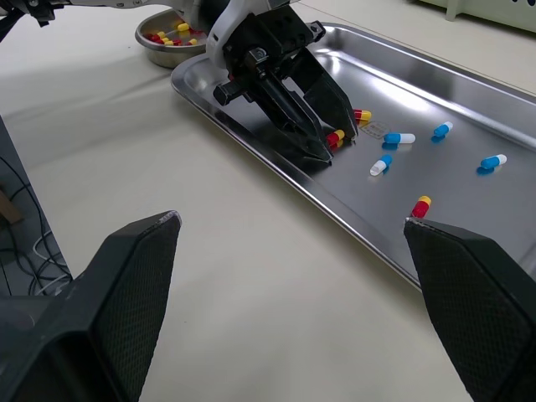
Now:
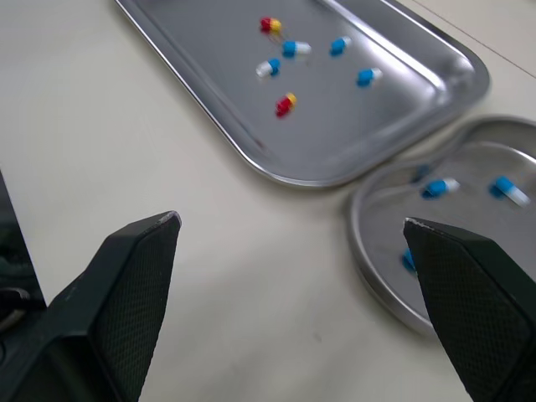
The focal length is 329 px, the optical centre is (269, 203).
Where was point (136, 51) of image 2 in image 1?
[227, 161]
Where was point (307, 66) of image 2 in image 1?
[419, 160]
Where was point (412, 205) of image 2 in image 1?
out of view
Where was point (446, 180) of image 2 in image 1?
out of view
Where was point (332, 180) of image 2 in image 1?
out of view
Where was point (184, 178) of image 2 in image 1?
[342, 326]
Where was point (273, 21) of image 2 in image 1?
[364, 114]
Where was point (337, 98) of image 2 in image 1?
[470, 194]
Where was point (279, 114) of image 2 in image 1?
hidden
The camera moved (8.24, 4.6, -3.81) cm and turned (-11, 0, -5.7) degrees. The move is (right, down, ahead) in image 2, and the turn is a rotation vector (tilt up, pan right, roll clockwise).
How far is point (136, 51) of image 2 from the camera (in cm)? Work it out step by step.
Same point in image 1: (227, 161)
Lens distortion: small
Without the rotation = (227, 161) rotated by (11, 0, 5.7) degrees = (233, 90)
Shift in x = 233 - 136 = 97 px
Pixels from centre = 233 - 269 = -36 px
Depth = (focal length × move right - pixels from centre × move ahead) / shift = (329 × 8.24 - (-36) × (-3.81)) / 97 = (2710.96 - 137.16) / 97 = 2573.8 / 97 = 26.5 cm
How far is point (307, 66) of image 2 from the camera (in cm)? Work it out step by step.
Same point in image 1: (419, 160)
Lens distortion: small
Without the rotation = (419, 160) rotated by (11, 0, 5.7) degrees = (432, 109)
Shift in x = 432 - 307 = 125 px
Pixels from centre = 432 - 269 = 163 px
Depth = (focal length × move right - pixels from centre × move ahead) / shift = (329 × 8.24 - 163 × (-3.81)) / 125 = (2710.96 - (-621.03)) / 125 = 3331.99 / 125 = 26.7 cm
